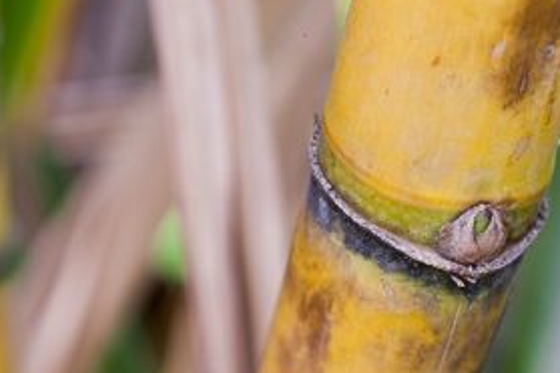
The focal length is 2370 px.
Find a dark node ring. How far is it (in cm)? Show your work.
Position in the image: (402, 247)
Endpoints: (310, 197), (508, 277)
Span in the image = sqrt((508 - 310)^2 + (277 - 197)^2) = 214 px
Actual span ≈ 3.4 cm
Depth = focal length * actual span / span in the image = 2370 * 3.4 / 214 = 37.7 cm
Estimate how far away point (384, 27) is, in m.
0.35
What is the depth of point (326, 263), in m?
0.38
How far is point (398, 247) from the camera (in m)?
0.37
